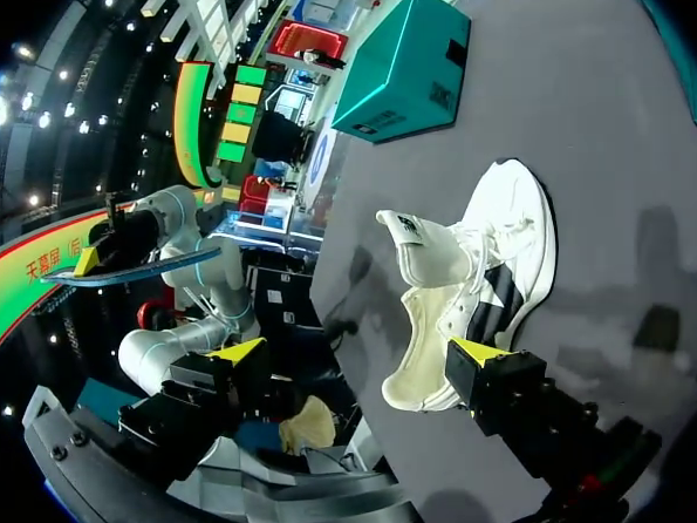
Taking depth into account, the tongue at (405,232) and pixel (259,110) are 771.7 cm apart.
Taking depth into account, pixel (328,264) and pixel (560,169) are 76.9 cm apart.
Taking depth into account, pixel (285,79) and pixel (444,134) are 769.8 cm apart.
Taking depth into account, pixel (151,172) and pixel (483,273) are 811.4 cm apart.
From where the picture was taken, pixel (259,110) is about 596.2 cm away.
Judging by eye, pixel (151,172) is 519.6 cm from the camera.
